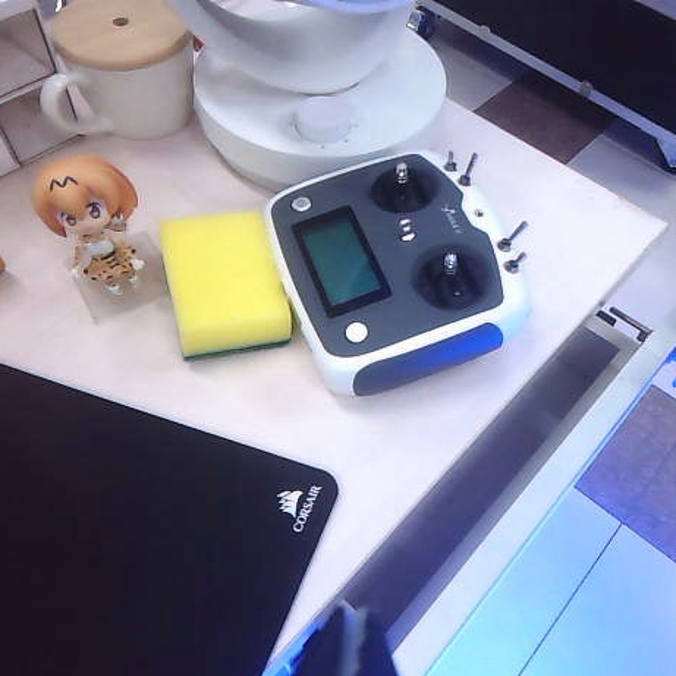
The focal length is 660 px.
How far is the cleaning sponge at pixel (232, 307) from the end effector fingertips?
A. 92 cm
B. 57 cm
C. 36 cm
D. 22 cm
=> C. 36 cm
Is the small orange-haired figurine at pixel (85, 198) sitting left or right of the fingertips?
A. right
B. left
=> B. left
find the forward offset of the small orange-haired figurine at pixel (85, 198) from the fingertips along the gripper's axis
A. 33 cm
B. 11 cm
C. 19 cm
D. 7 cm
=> A. 33 cm
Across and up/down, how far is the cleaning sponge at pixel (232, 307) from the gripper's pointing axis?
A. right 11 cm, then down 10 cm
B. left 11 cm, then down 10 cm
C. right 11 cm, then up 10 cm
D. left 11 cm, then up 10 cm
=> B. left 11 cm, then down 10 cm
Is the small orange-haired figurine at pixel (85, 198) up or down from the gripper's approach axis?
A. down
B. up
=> A. down
